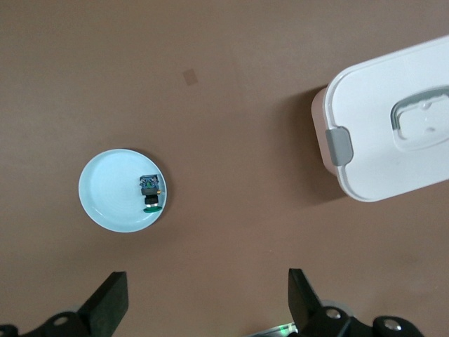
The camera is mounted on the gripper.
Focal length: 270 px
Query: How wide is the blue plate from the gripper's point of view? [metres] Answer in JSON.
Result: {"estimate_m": 0.185}
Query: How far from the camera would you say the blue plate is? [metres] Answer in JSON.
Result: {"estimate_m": 0.598}
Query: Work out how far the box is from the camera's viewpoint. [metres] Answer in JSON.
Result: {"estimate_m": 0.449}
